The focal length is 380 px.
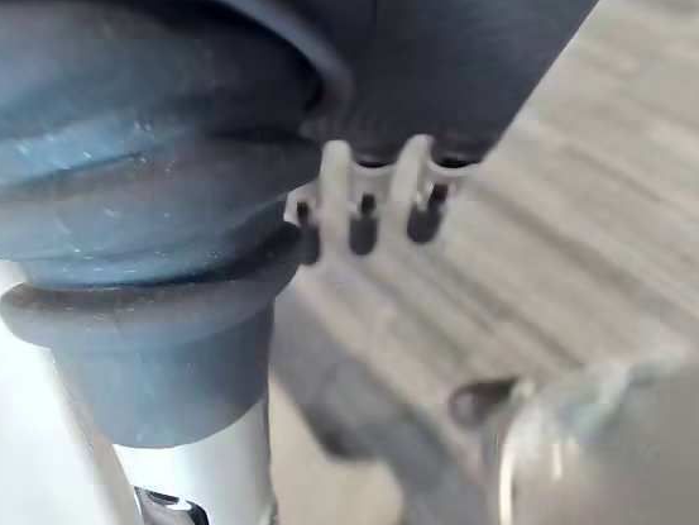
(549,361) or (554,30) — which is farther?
(549,361)

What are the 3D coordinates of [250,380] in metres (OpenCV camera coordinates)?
(-0.019, 0.023, 0.072)

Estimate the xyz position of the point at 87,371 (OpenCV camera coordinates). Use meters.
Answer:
(-0.045, 0.019, 0.062)

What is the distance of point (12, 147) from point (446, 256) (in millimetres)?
614

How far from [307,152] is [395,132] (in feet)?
0.12

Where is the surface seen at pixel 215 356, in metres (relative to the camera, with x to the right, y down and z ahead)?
(-0.023, 0.016, 0.064)

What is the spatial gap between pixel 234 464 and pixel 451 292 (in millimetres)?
567

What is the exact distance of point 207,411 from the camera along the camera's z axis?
6.9 centimetres

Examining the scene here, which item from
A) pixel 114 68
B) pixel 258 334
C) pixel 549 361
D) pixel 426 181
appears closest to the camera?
pixel 114 68

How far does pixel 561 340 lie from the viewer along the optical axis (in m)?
0.55

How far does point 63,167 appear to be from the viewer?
0.160 ft

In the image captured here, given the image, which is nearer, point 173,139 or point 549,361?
point 173,139

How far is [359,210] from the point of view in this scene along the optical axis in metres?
0.17

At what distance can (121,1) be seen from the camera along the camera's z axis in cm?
4.2

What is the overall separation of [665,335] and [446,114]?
0.59 meters

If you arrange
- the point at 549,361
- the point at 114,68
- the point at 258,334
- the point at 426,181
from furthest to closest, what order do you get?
the point at 549,361, the point at 426,181, the point at 258,334, the point at 114,68

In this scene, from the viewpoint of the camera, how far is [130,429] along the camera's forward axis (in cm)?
6.8

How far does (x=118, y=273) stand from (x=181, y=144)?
22mm

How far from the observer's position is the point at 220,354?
6.4cm

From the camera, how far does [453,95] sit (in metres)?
0.09

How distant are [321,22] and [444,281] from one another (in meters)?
0.59

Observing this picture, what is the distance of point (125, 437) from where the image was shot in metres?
0.07

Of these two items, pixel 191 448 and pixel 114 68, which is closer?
pixel 114 68
